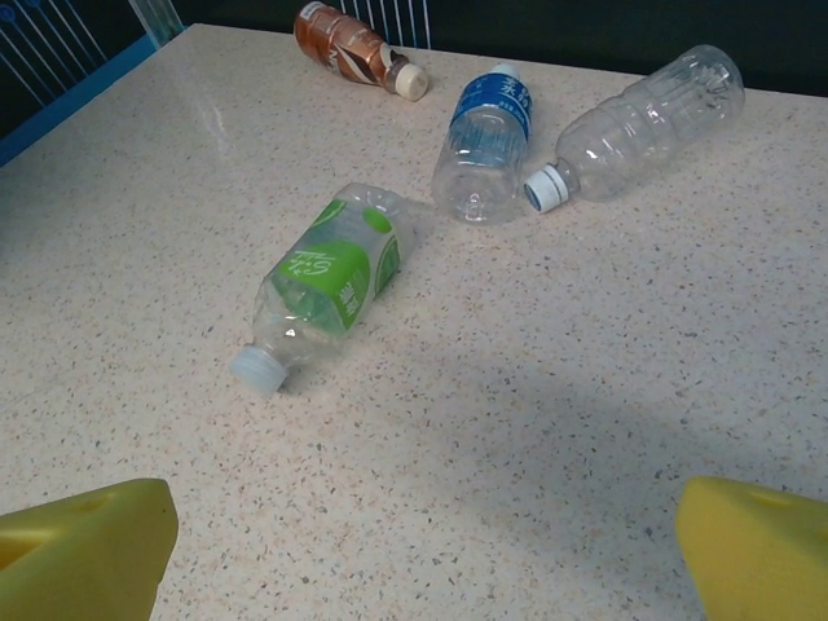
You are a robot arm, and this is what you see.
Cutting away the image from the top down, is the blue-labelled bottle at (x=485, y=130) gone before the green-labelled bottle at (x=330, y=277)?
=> yes
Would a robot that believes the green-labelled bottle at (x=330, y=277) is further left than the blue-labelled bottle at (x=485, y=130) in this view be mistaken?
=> no
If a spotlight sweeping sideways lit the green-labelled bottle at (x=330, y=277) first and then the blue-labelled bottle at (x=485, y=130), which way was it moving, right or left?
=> right
